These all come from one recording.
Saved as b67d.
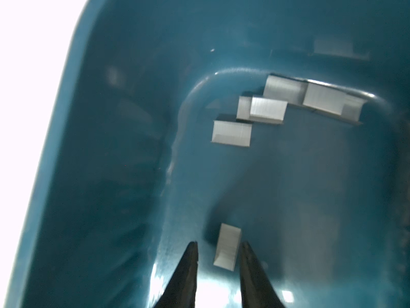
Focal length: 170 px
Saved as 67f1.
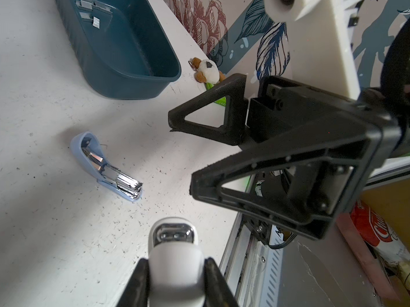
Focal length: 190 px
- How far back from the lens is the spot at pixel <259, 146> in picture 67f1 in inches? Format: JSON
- {"value_in": 4.1}
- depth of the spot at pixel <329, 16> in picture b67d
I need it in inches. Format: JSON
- {"value_in": 2.6}
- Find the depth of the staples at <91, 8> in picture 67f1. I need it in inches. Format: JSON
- {"value_in": 13.4}
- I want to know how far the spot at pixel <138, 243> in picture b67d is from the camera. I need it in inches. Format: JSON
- {"value_in": 4.0}
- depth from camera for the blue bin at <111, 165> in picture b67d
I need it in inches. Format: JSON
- {"value_in": 2.9}
